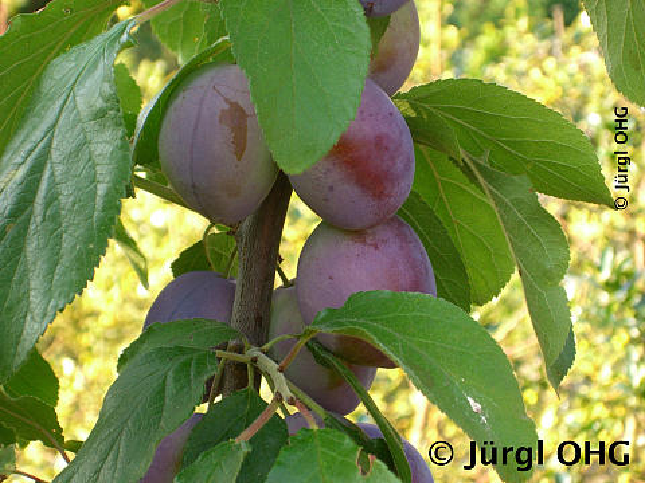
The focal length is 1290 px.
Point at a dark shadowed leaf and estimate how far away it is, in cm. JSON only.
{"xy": [534, 262], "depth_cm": 39.5}
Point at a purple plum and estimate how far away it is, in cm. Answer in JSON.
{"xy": [215, 145], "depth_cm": 36.4}
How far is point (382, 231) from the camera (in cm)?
38.3
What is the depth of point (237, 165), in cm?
36.5
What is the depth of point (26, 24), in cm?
37.9
